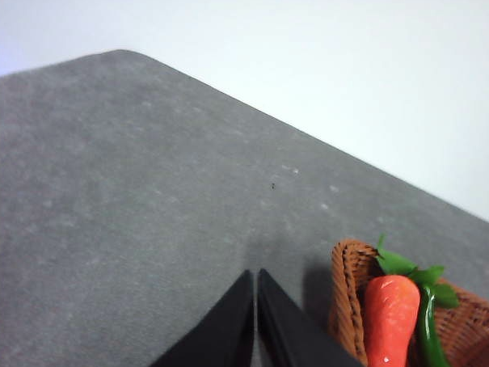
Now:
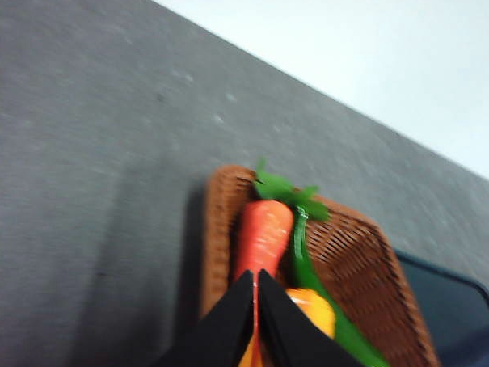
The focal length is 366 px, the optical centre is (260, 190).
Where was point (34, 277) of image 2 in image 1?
[176, 329]
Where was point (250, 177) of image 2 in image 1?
[370, 252]
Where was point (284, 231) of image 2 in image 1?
[414, 308]
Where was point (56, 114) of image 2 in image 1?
[194, 194]
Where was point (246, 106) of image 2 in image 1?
[349, 197]
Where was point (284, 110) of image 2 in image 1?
[385, 202]
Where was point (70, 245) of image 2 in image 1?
[206, 304]
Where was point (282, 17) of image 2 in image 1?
[378, 121]
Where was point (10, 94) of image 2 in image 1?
[161, 177]
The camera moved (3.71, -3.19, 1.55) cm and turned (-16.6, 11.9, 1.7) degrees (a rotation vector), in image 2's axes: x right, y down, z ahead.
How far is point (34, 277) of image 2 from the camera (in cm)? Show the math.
Match in image 1: (176, 329)
Lens distortion: small
With the camera's turn undone = (176, 329) rotated by (16.6, -11.9, -1.7) degrees = (102, 225)
Parallax in x = 102 − 34 = 68 px
Pixels from centre = 102 − 260 = -158 px
Depth = (focal length × move right − pixels from centre × move ahead) ÷ parallax = (366 × 3.71 − (-158) × 1.55) ÷ 68 = (1357.86 − (-244.9)) ÷ 68 = 1602.76 ÷ 68 = 23.6 cm
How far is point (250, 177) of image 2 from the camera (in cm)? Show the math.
Match in image 1: (370, 252)
Lens distortion: small
With the camera's turn undone = (370, 252) rotated by (16.6, -11.9, -1.7) degrees = (290, 142)
Parallax in x = 290 − 250 = 40 px
Pixels from centre = 290 − 260 = 30 px
Depth = (focal length × move right − pixels from centre × move ahead) ÷ parallax = (366 × 3.71 − 30 × 1.55) ÷ 40 = (1357.86 − 46.5) ÷ 40 = 1311.36 ÷ 40 = 32.8 cm
